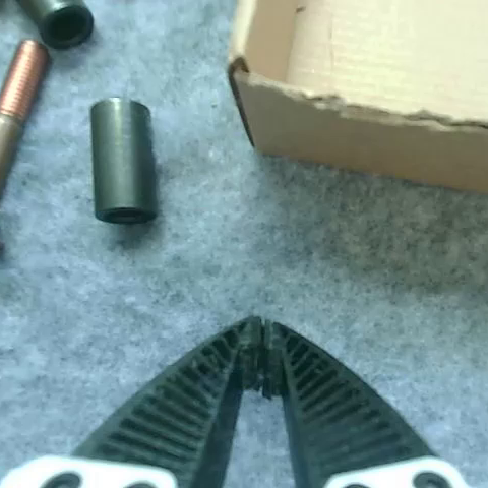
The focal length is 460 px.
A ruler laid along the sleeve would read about 3.7 centimetres.
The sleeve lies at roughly 13.3 centimetres from the camera.
